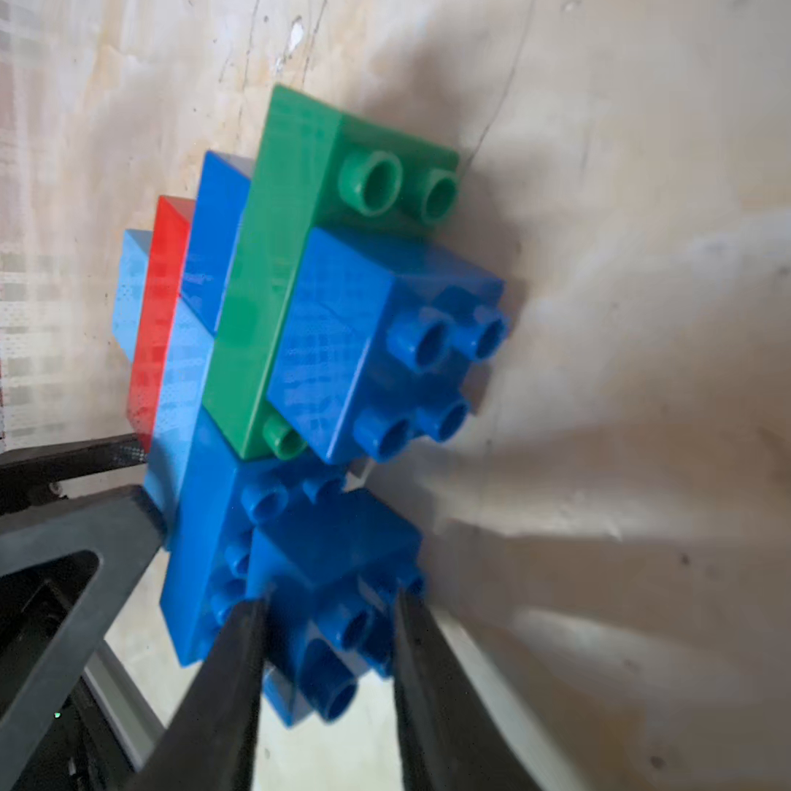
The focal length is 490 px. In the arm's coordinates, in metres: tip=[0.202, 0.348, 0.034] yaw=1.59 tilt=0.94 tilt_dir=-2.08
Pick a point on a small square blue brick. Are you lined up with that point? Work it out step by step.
Small square blue brick: at (327, 552)
Going straight down, the gripper lands at: (326, 638)
Gap right in the picture ≈ 0.003 m
Gap up in the picture ≈ 0.017 m
Picture right, in the arm's axes = (cos(yaw), sin(yaw)) = (cos(1.59), sin(1.59)) = (-0.019, 1.000)
Picture up, in the arm's axes = (-sin(yaw), cos(yaw)) = (-1.000, -0.019)
Move = gap right · picture right + gap up · picture up = 0.003 · (-0.019, 1.000) + 0.017 · (-1.000, -0.019) = (-0.017, 0.003) m
Target = tip + move = (0.202, 0.348) + (-0.017, 0.003) = (0.185, 0.351) m
Length of the move = √((-0.017)² + 0.003²) = 0.017 m
Lined up (within 0.02 m)? 0.017 < 0.02, so yes
